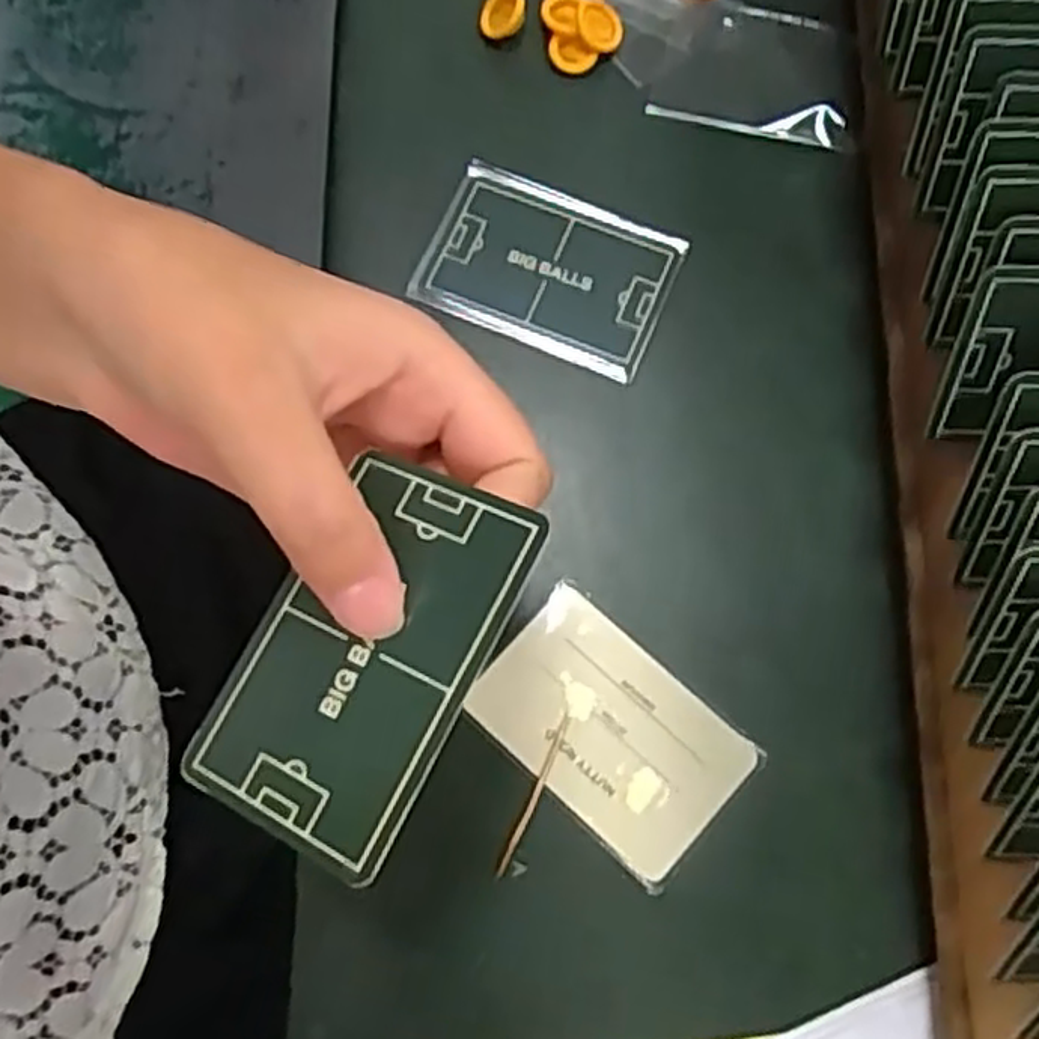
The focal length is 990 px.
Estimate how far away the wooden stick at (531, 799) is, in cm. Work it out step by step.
Endpoints: (568, 716), (498, 877)
Physical size ≈ 5.6 cm
Apparent size = √((568 - 498)² + (877 - 716)²) = 176 px
Depth = focal length · physical size / apparent size = 990 · 5.6 / 176 = 31.5 cm
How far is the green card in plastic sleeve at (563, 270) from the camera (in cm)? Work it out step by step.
Endpoints: (438, 226), (659, 315)
Physical size ≈ 8.8 cm
Apparent size = √((659 - 438)² + (315 - 226)²) = 238 px
Depth = focal length · physical size / apparent size = 990 · 8.8 / 238 = 36.6 cm
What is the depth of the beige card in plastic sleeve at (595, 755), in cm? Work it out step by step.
Endpoints: (475, 681), (683, 857)
Physical size ≈ 8.9 cm
Apparent size = √((683 - 475)² + (857 - 681)²) = 272 px
Depth = focal length · physical size / apparent size = 990 · 8.9 / 272 = 32.4 cm
